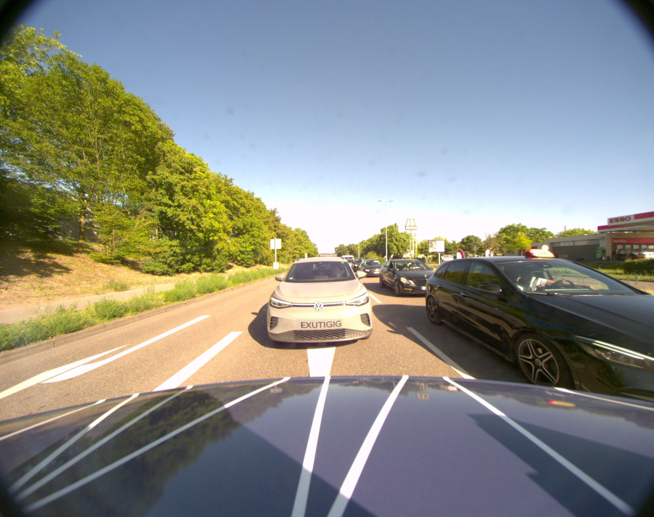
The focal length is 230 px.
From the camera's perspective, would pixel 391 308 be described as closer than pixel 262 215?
Yes

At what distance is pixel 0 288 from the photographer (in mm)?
7906

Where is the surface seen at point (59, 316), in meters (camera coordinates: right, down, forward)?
(-7.15, 1.47, 6.10)

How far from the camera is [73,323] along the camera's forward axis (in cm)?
501

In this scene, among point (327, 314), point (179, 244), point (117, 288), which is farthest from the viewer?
point (179, 244)

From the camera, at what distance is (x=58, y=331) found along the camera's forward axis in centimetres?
476

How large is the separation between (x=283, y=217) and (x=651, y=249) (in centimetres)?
6049

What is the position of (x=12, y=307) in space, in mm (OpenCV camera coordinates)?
(-9882, 1457, 7182)

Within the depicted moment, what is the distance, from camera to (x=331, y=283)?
475cm

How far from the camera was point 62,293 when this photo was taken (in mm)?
8994

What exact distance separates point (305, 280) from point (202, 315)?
4.72 m

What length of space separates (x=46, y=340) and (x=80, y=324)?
2.18 feet

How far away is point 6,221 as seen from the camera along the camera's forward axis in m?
9.87

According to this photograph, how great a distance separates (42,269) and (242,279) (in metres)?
8.30

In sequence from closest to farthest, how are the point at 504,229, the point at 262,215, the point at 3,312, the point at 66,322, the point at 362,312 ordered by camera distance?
the point at 362,312
the point at 66,322
the point at 3,312
the point at 262,215
the point at 504,229

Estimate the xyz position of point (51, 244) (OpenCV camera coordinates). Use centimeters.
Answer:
(-1333, -80, 1104)

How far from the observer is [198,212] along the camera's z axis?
14.6 meters

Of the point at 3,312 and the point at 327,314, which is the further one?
the point at 3,312

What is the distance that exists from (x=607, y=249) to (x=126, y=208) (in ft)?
194

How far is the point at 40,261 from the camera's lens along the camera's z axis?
34.8 feet

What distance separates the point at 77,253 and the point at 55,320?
10115mm

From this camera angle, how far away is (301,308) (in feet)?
12.2

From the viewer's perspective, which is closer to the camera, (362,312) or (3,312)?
(362,312)
